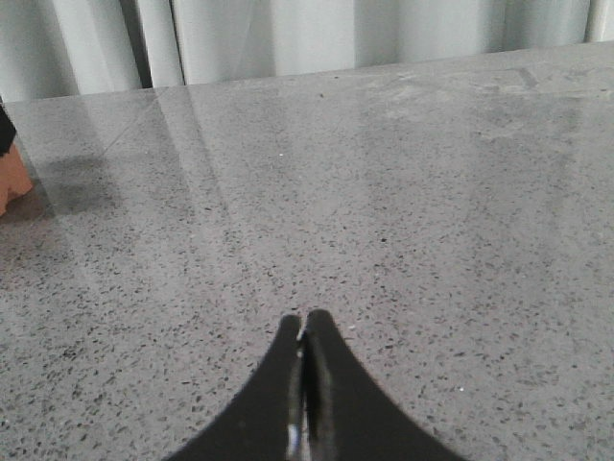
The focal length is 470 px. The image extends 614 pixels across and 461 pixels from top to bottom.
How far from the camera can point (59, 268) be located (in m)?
0.281

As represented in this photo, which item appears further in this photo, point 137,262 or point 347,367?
point 137,262

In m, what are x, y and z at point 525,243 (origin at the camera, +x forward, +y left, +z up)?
(0.256, -0.119, -0.013)

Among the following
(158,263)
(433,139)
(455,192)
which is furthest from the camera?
(433,139)

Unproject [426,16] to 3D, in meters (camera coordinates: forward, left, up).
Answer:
(0.615, -0.159, 0.261)

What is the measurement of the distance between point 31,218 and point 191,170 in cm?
12.0

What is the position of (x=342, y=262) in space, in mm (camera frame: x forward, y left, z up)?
(258, -21, -24)

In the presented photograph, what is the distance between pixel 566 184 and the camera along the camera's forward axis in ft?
1.003

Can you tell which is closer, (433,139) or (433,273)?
(433,273)

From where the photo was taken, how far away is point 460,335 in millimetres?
204

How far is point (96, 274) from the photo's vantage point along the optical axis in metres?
0.272

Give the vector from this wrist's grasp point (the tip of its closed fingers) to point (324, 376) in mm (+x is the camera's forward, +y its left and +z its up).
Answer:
(-33, -1, 4)

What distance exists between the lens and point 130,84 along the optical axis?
64.4 cm

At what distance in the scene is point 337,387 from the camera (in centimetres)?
8.0

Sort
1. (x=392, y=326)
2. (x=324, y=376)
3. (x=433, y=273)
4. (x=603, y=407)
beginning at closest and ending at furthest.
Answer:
(x=324, y=376)
(x=603, y=407)
(x=392, y=326)
(x=433, y=273)

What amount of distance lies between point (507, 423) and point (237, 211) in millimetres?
206

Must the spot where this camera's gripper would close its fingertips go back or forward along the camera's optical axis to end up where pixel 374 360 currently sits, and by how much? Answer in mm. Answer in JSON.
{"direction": "forward", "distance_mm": 80}

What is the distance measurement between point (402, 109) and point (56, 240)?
32.6cm

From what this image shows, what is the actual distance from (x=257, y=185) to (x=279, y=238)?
3.10 inches

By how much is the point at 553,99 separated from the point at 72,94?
2.022 feet

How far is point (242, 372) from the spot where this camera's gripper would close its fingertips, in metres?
0.093

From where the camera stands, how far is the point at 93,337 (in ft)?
0.743

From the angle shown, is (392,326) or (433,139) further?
(433,139)

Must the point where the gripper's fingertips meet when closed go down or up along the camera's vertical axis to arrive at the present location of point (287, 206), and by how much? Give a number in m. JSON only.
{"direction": "up", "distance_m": 0.041}

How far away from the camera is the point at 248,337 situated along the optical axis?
215 mm

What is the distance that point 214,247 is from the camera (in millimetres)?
284

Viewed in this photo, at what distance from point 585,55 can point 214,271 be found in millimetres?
540
